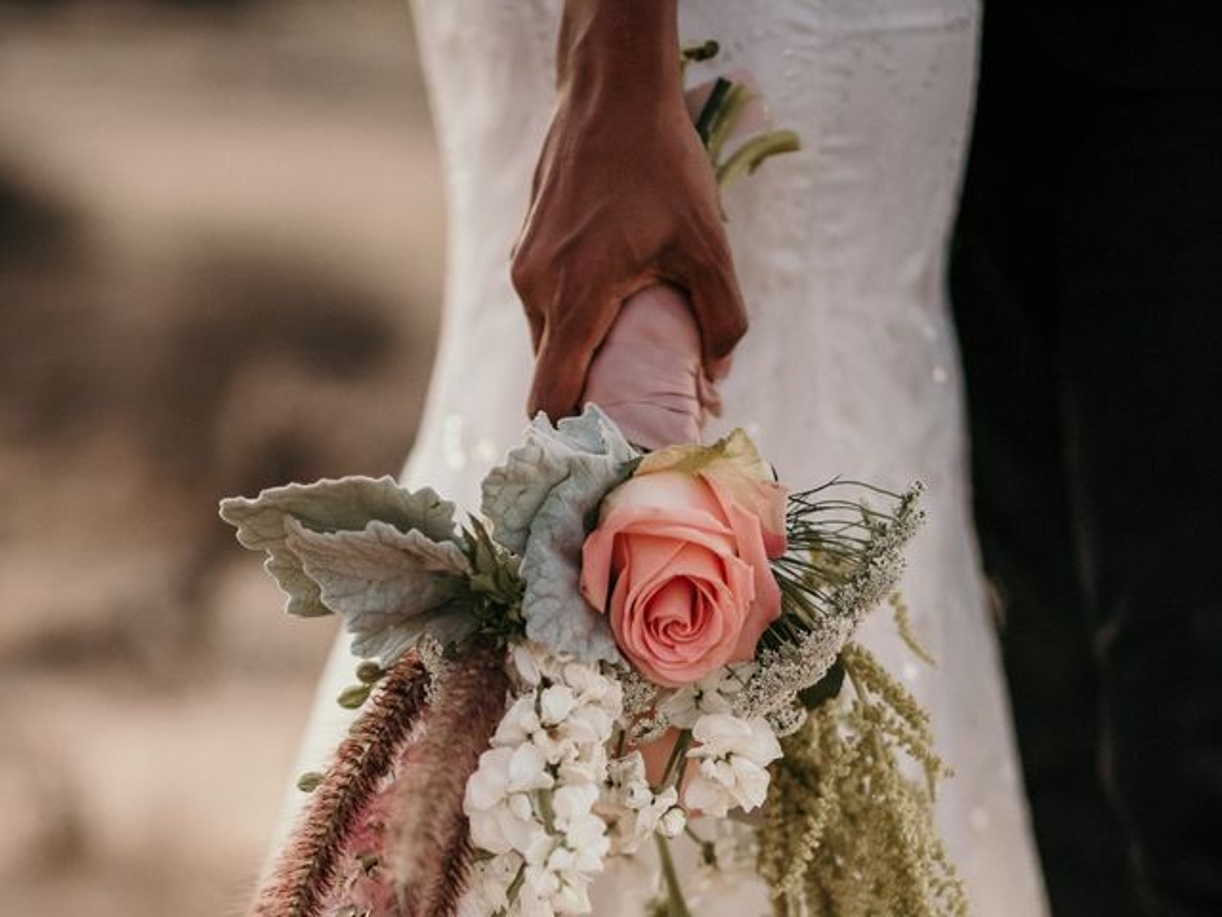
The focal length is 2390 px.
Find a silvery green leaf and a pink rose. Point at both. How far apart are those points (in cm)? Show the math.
Silvery green leaf: pixel (558, 522), depth ≈ 73.8 cm
Pink rose: pixel (690, 558), depth ≈ 73.0 cm
Difference across the image ≈ 4.2 cm
Depth difference = 73.8 − 73.0 = 0.8 cm
Straight-line distance = √(difference across the image² + depth difference²) = √(4.2² + 0.8²) = 4.3 cm
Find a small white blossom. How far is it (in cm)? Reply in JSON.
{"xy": [730, 763], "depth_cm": 76.2}
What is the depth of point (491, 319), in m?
1.090
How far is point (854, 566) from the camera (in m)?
0.783
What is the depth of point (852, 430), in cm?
108.0
